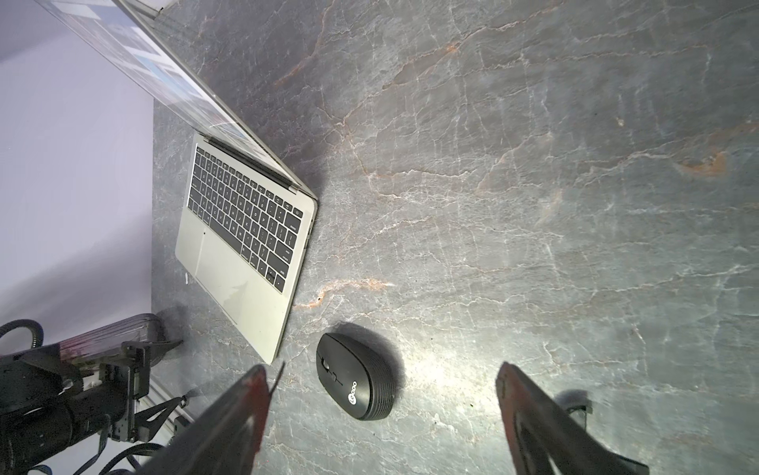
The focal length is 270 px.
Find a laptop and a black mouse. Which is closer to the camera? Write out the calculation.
Laptop: pixel (249, 210), depth ≈ 36.7 cm
Black mouse: pixel (354, 373), depth ≈ 24.6 cm
Depths: 24.6 < 36.7
Closer to the camera: black mouse
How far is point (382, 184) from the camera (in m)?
0.261
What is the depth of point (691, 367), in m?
0.153
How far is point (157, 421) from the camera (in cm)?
41.8
